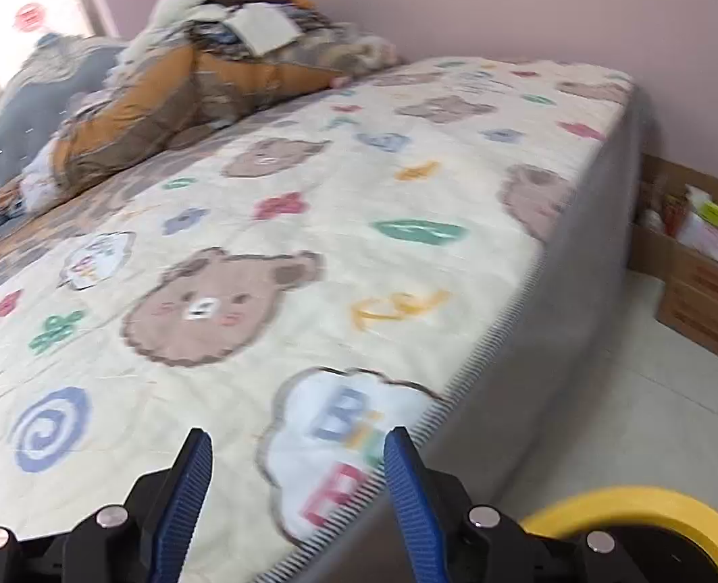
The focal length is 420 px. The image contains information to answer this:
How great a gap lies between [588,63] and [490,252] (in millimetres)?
1310

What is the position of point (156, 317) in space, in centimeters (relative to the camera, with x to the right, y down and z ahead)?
(-23.1, 2.7, 43.6)

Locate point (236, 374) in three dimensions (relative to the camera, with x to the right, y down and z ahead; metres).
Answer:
(-0.103, 0.070, 0.334)

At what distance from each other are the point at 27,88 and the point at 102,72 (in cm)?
41.8

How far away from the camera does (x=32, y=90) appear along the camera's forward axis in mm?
1440

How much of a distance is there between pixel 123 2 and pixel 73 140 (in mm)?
1364

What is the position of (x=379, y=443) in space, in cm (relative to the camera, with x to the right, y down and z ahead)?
(1.6, 10.4, 27.2)

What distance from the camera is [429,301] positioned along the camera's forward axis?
366 millimetres

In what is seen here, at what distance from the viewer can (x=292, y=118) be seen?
1.08 m

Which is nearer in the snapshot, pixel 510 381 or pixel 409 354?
pixel 409 354

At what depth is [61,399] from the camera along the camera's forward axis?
1.124 ft

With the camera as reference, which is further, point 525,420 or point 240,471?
point 525,420

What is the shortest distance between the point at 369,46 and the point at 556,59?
767 millimetres

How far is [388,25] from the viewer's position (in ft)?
5.24

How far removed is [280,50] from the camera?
1.31 m

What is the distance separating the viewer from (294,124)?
1016mm

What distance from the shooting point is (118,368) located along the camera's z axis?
0.37 meters

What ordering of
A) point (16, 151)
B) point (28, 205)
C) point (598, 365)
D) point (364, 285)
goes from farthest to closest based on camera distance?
point (16, 151), point (28, 205), point (598, 365), point (364, 285)

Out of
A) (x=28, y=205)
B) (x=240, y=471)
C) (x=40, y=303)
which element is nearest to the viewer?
(x=240, y=471)

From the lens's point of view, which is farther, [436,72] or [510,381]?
[436,72]

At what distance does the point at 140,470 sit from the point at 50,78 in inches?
88.87

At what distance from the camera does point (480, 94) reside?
95.7 cm

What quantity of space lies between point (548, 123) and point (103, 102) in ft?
4.95
